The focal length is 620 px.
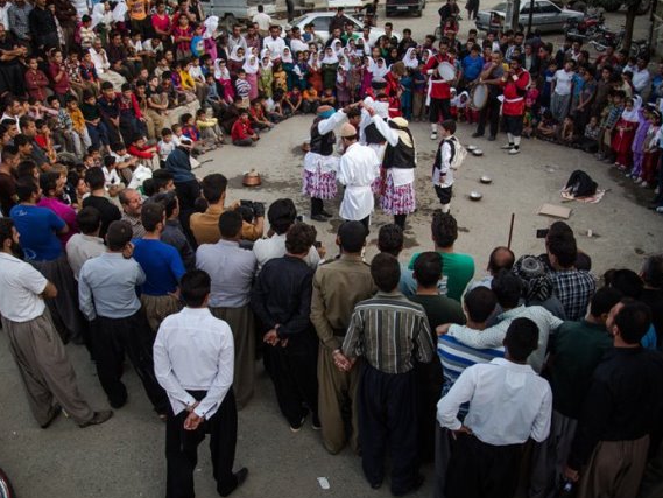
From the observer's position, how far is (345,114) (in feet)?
26.4

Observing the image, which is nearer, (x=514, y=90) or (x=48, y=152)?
(x=48, y=152)

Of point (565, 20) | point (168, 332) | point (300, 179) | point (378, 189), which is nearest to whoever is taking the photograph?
point (168, 332)

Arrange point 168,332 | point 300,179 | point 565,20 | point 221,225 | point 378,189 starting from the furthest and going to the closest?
point 565,20
point 300,179
point 378,189
point 221,225
point 168,332

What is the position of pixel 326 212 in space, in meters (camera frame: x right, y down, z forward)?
(-0.07, -0.55, 9.32)

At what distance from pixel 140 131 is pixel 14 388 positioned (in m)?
6.65

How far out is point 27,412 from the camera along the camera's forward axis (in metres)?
5.41

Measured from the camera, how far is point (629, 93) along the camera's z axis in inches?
444

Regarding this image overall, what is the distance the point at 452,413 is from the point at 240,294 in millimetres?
2064

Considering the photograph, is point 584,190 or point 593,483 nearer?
point 593,483

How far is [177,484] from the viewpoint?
4138 millimetres

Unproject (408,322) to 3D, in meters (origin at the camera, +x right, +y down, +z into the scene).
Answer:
(0.49, 0.47, 3.92)

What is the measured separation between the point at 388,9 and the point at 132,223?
22690 mm

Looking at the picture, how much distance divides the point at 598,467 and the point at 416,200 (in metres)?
6.31

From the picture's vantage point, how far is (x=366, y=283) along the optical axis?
4391 millimetres

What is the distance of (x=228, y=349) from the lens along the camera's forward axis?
12.4 ft

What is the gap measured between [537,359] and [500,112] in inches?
365

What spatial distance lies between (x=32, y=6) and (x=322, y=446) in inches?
416

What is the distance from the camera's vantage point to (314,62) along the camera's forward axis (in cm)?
1447

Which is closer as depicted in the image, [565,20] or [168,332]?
[168,332]

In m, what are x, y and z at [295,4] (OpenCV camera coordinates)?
(-1.56, -10.62, 26.73)

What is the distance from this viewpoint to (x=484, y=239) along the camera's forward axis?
28.1 feet

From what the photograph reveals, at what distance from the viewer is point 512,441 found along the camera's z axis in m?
3.61
